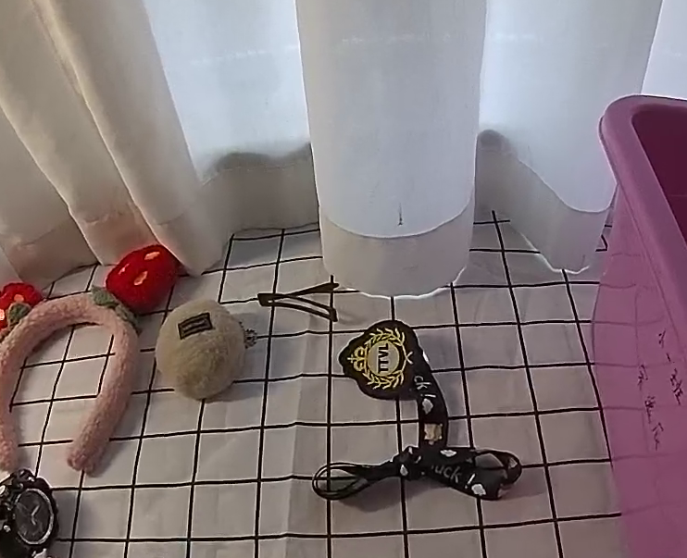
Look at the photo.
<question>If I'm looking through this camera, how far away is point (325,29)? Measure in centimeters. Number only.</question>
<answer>28.9</answer>
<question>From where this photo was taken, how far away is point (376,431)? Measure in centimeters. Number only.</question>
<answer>36.5</answer>
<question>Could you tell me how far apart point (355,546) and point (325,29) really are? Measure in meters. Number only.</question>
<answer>0.297</answer>
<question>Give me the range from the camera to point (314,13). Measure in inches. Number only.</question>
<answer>11.2</answer>
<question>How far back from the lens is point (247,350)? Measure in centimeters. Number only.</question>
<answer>42.2</answer>
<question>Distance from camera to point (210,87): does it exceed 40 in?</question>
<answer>No.</answer>
